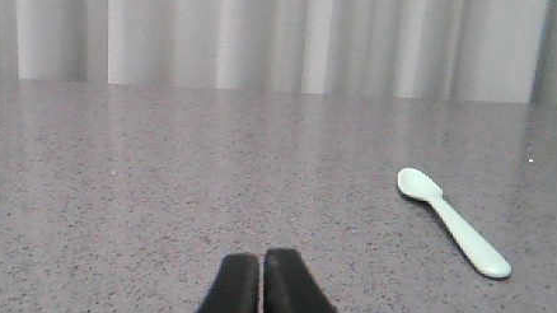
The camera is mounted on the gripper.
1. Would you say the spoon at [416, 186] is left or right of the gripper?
Right.
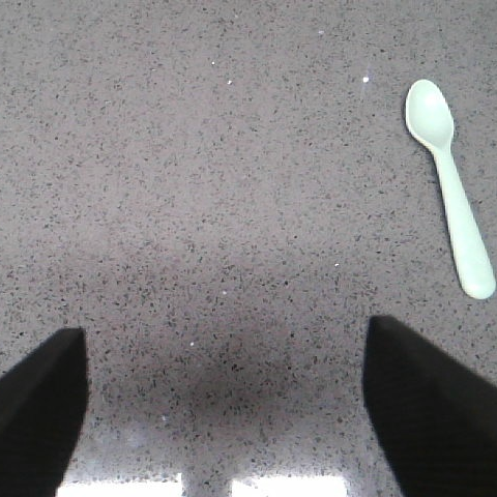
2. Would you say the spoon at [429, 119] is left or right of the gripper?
Right.
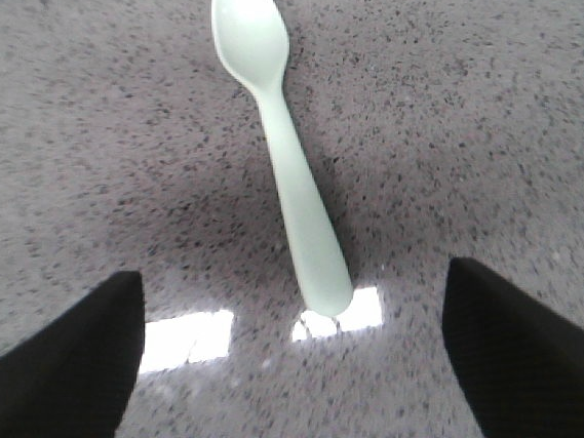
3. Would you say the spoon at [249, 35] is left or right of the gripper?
Left.
